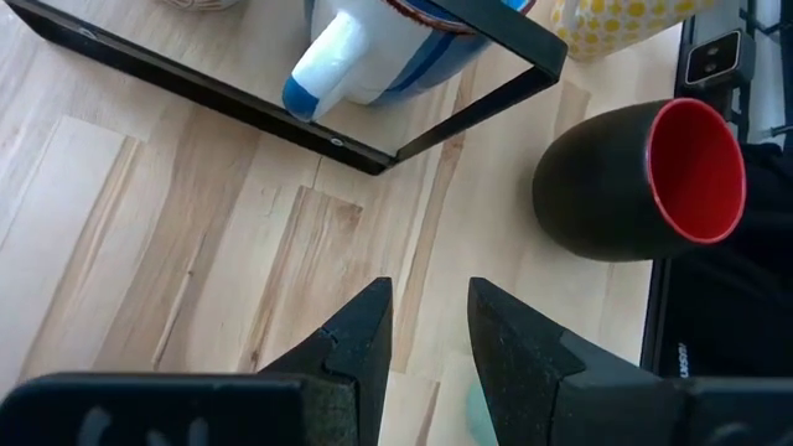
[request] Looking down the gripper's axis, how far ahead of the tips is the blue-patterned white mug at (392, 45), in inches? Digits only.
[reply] 2.3
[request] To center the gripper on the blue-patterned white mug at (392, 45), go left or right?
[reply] left
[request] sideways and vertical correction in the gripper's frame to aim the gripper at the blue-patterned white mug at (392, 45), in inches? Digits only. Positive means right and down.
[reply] -0.5, -2.7
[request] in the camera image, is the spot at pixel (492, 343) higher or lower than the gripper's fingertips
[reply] lower
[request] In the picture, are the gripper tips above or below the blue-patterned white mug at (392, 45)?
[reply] below
